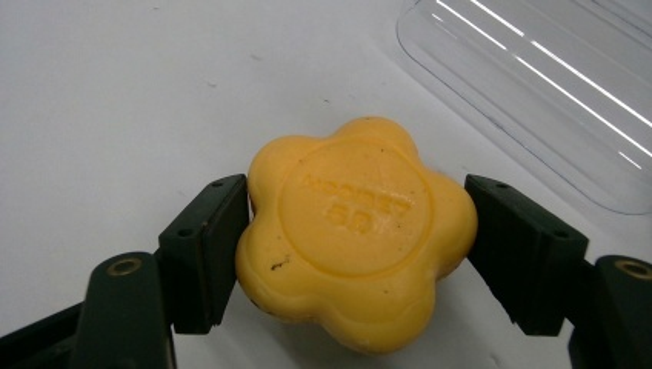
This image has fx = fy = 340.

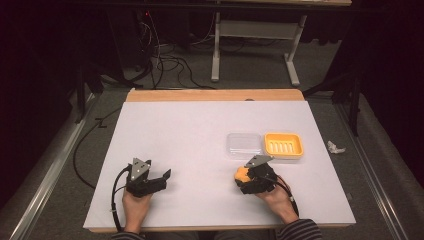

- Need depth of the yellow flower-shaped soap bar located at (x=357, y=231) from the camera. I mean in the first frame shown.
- 7.0 cm.
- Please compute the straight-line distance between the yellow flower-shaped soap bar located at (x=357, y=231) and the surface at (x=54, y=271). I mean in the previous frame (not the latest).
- 10.2 cm.
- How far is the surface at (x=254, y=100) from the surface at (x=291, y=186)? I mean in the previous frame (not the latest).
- 7.1 cm.
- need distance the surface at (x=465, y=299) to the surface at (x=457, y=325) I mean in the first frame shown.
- 0.9 cm.
